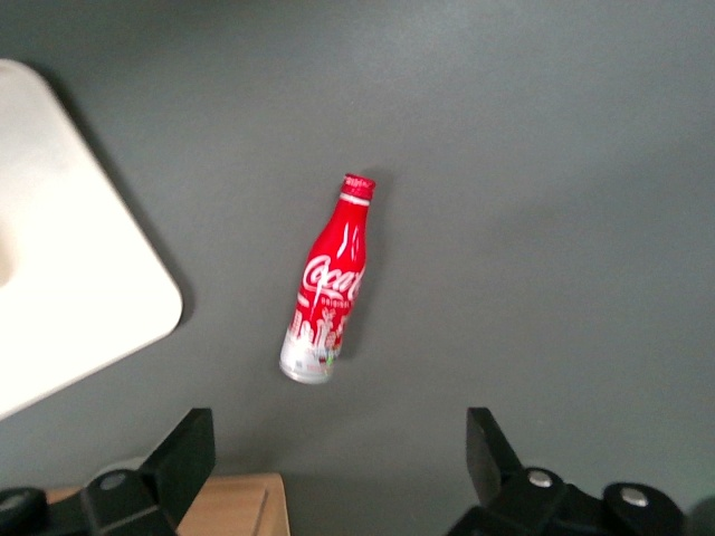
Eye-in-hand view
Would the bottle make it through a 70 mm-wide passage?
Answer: yes
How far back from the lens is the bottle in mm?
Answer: 357 mm
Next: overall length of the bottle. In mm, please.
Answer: 186 mm
